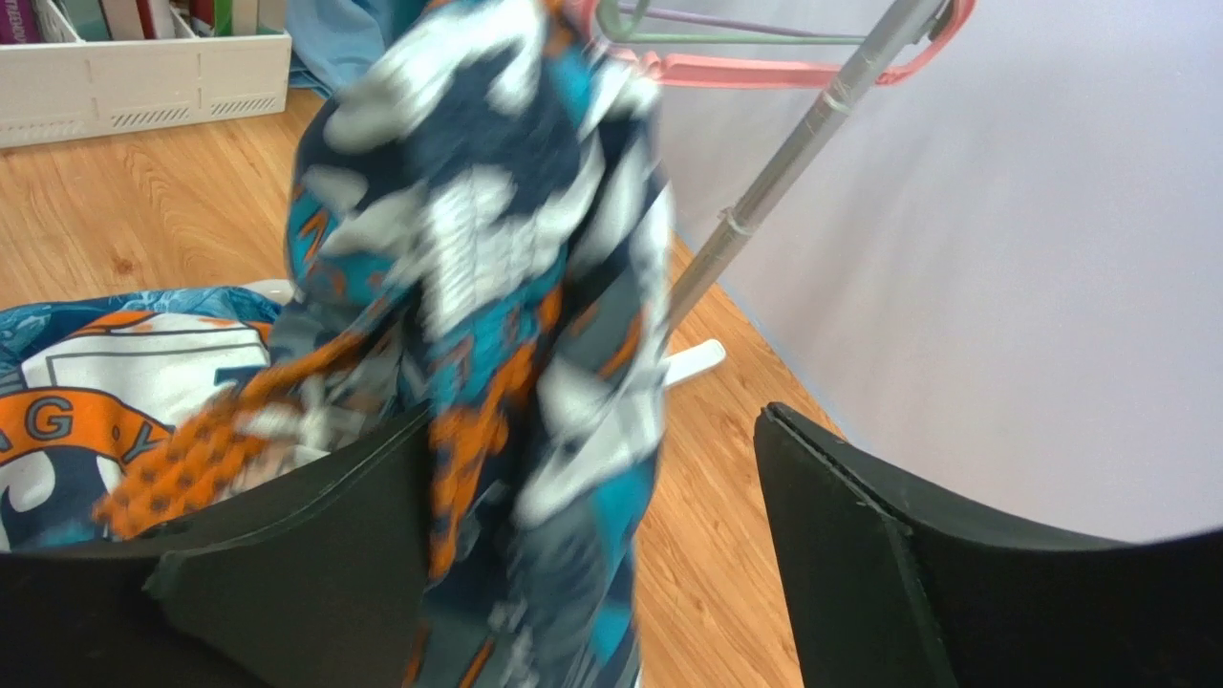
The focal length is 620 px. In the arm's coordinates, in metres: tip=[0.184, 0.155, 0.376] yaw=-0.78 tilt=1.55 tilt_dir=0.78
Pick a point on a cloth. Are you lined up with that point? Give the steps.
Cloth: at (478, 237)
Where the gripper would land if lowered vertically: (600, 412)
Offset right in the picture ~ -0.043 m
Offset up in the picture ~ 0.005 m
Picture right, in the arm's axes = (cos(yaw), sin(yaw)) = (cos(-0.78), sin(-0.78)) = (0.711, -0.703)
Picture up, in the arm's axes = (-sin(yaw), cos(yaw)) = (0.703, 0.711)
Move = offset right * picture right + offset up * picture up = -0.043 * (0.711, -0.703) + 0.005 * (0.703, 0.711) = (-0.027, 0.034) m
Target = tip + move = (0.184, 0.155) + (-0.027, 0.034) = (0.157, 0.189) m
Length of the move = sqrt((-0.027)**2 + 0.034**2) = 0.043 m
Lined up (within 0.02 m)? 0.043 >= 0.02, so no
